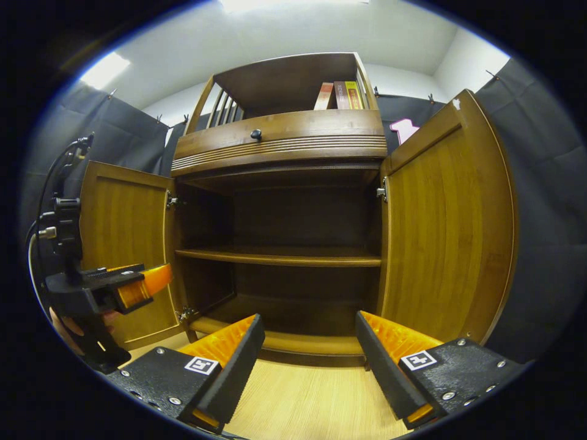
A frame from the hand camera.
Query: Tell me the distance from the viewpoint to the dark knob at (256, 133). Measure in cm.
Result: around 40.0cm
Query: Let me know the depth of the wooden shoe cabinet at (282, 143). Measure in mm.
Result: around 406mm
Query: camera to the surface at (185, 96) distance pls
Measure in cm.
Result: around 113.9cm
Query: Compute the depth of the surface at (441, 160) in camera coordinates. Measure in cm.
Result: around 15.4cm
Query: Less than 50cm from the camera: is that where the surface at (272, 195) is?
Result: no
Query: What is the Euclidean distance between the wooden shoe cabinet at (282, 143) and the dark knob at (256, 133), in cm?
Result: around 6.6cm
